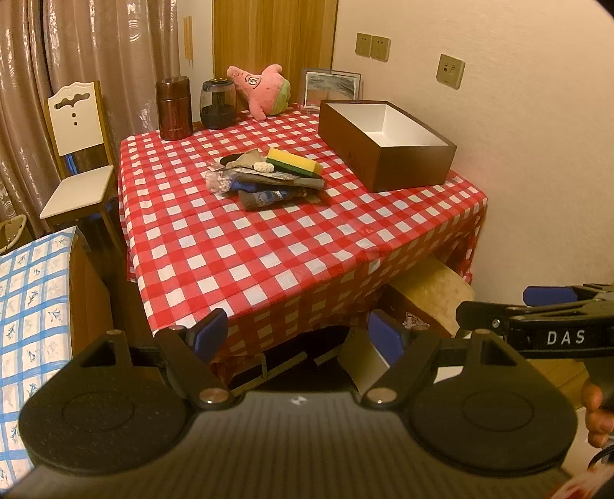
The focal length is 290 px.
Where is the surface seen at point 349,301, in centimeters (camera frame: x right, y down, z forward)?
(10.7, 12.1, 58.7)

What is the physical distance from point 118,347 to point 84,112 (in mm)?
1666

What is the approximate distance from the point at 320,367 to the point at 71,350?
0.872 meters

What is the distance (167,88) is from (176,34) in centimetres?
95.0

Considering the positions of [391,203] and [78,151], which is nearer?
[391,203]

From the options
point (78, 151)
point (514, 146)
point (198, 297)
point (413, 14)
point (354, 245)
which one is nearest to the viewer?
point (198, 297)

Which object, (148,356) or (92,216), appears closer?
(148,356)

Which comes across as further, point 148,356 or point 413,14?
point 413,14

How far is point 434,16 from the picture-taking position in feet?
1.862

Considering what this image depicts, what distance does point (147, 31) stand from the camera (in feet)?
3.639

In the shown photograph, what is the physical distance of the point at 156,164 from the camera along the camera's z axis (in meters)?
0.683

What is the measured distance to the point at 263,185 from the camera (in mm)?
559

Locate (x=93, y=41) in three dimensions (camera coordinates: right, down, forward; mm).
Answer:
(-1121, -1111, 957)

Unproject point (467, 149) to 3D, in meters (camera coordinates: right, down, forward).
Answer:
(0.488, -0.273, 0.690)

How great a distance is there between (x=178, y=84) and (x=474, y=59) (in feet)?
2.770

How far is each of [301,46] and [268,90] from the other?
0.909 feet

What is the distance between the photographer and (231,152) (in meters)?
0.740

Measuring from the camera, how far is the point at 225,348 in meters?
0.435

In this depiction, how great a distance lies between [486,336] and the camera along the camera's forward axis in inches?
3.14

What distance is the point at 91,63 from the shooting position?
3.408 ft

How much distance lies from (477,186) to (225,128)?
0.805 meters

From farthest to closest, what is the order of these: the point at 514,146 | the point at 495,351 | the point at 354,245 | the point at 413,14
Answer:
the point at 413,14 > the point at 514,146 > the point at 354,245 > the point at 495,351

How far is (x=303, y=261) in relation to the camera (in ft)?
1.528
